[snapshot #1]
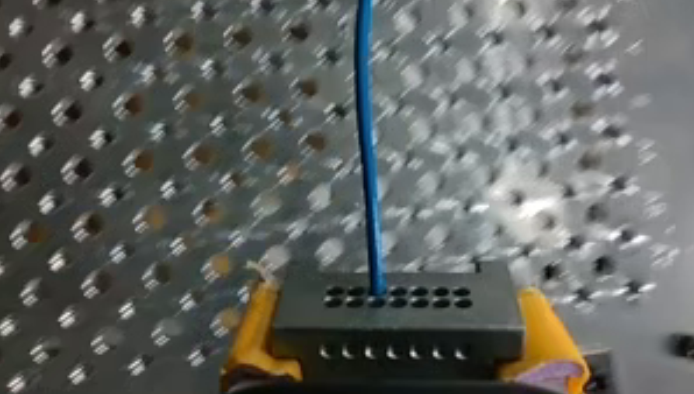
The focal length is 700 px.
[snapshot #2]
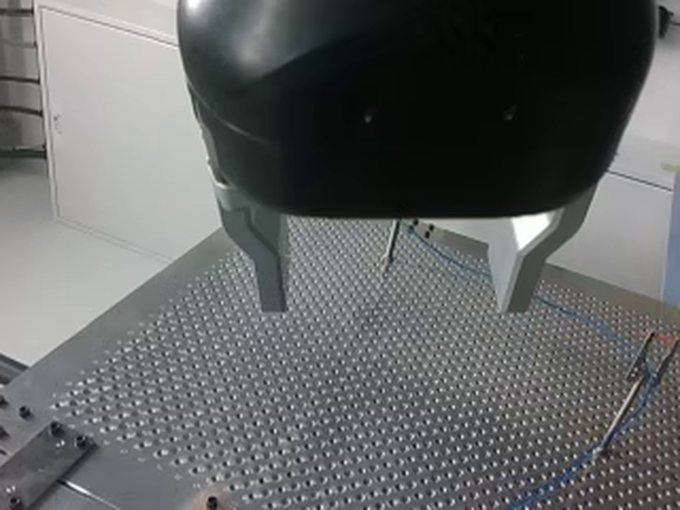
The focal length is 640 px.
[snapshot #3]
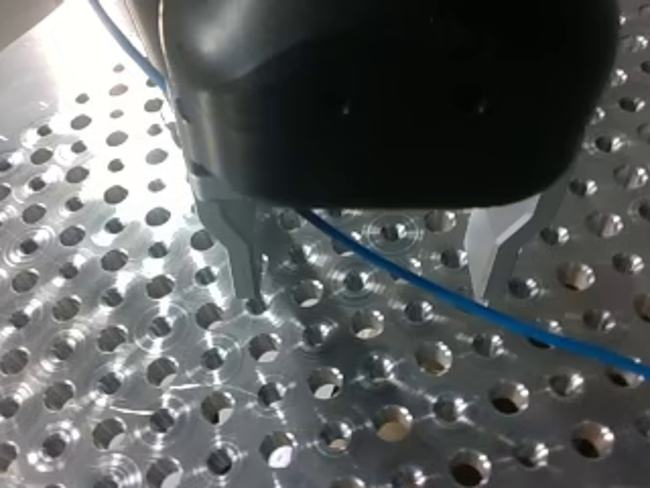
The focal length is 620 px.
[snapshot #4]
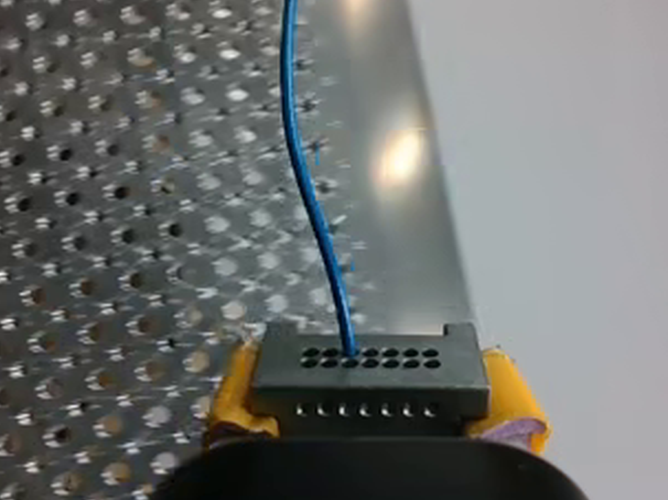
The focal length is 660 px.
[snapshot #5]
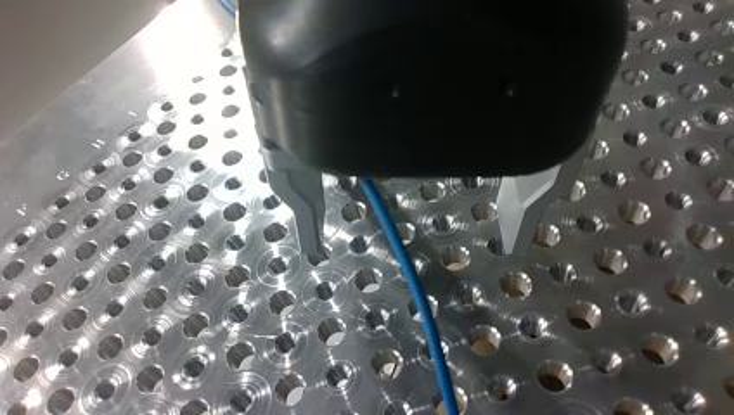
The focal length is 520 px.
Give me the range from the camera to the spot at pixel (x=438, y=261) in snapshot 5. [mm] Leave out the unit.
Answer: 167
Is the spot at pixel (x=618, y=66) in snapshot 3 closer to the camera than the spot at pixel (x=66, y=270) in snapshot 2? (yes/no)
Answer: yes
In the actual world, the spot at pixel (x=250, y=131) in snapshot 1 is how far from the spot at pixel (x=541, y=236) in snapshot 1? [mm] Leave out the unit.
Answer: 112
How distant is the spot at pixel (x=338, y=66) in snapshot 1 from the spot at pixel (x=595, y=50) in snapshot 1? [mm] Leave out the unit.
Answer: 95
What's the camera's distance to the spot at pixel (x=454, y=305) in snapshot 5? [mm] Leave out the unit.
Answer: 157
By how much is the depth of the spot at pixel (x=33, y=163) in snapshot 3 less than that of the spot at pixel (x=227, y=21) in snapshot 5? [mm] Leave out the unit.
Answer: 43
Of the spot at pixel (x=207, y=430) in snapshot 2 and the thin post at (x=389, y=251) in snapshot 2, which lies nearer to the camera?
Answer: spot at pixel (x=207, y=430) in snapshot 2
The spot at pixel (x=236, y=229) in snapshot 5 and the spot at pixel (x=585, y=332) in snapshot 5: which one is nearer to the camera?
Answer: spot at pixel (x=585, y=332) in snapshot 5
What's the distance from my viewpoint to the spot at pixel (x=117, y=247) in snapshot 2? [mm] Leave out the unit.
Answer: 2112
